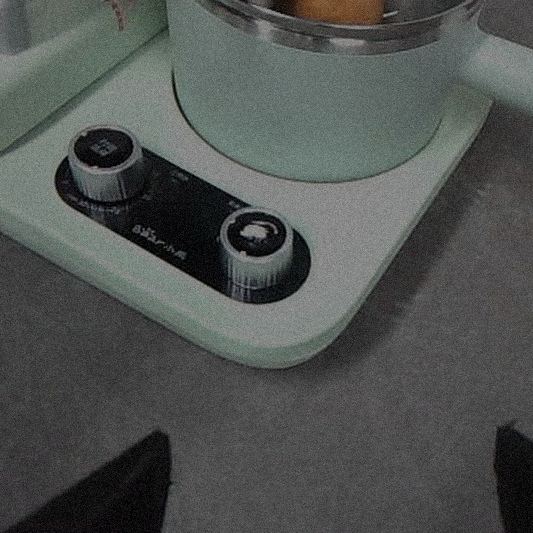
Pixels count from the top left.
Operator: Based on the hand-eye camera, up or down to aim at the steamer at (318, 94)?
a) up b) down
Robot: a
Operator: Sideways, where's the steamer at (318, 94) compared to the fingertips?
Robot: 0.6cm left.
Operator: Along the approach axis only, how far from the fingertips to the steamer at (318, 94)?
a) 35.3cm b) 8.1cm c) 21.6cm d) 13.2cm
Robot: c
